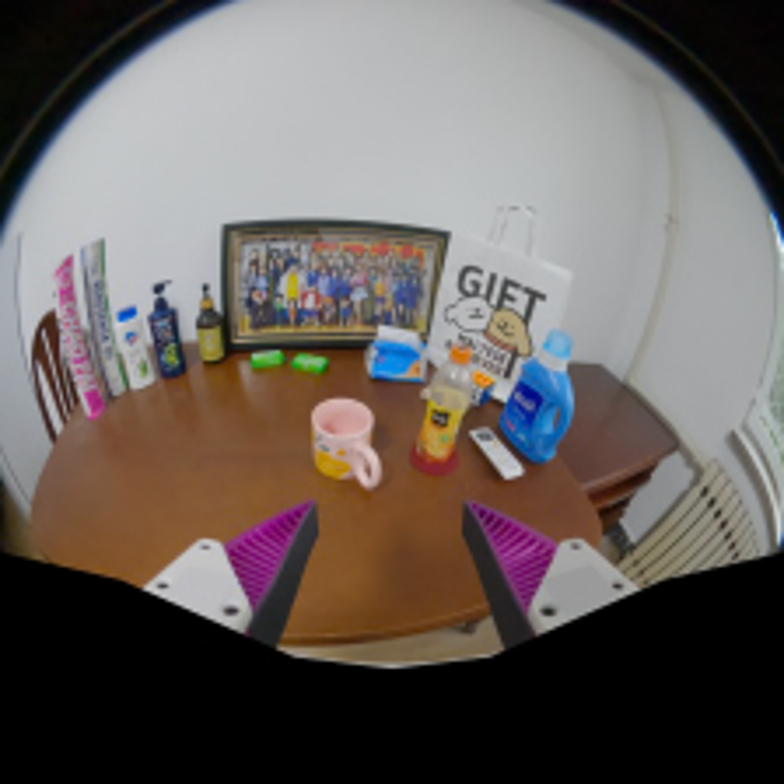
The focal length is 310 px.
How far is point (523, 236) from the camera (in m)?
1.00
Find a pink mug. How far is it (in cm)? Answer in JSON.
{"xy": [344, 442], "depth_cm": 51.0}
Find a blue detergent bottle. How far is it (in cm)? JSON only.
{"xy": [540, 397], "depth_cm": 61.9}
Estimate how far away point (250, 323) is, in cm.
90.2
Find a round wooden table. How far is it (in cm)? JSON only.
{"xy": [211, 474], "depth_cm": 51.5}
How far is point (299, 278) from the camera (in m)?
0.89
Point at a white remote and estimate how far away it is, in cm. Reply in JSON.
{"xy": [498, 453], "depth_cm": 65.3}
